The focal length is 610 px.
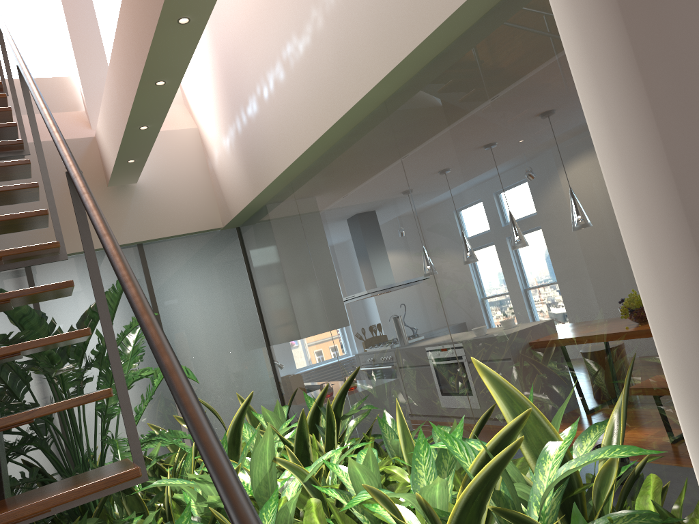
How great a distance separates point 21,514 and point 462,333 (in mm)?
1845

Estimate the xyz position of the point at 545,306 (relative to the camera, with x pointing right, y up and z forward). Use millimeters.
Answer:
(698, -157, 2154)

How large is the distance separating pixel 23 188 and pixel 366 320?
5.82 feet

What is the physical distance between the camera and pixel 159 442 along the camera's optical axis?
336cm

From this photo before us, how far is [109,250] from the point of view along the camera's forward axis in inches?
40.4

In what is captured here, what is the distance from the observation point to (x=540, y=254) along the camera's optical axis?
83.9 inches

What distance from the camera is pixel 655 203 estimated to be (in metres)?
0.67

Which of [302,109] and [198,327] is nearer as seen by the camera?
[302,109]

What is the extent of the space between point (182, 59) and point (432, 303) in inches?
63.5

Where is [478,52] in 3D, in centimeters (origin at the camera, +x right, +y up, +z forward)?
(47, 76, 220)

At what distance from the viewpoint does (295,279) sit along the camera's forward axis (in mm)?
4056

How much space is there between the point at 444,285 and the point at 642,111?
200 centimetres

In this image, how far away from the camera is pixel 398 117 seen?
2.69 meters

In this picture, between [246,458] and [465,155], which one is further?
[246,458]

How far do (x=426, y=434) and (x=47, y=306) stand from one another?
9.03 feet

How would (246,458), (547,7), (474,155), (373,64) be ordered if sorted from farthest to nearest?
1. (246,458)
2. (373,64)
3. (474,155)
4. (547,7)

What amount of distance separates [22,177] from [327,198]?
1.52 m

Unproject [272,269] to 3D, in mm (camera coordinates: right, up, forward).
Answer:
(-562, -57, 4390)

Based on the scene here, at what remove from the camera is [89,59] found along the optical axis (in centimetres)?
455

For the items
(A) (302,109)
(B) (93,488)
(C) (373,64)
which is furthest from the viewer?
(A) (302,109)

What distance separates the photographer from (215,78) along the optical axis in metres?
4.21

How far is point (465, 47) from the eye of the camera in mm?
2252

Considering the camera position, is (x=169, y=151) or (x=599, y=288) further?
(x=169, y=151)
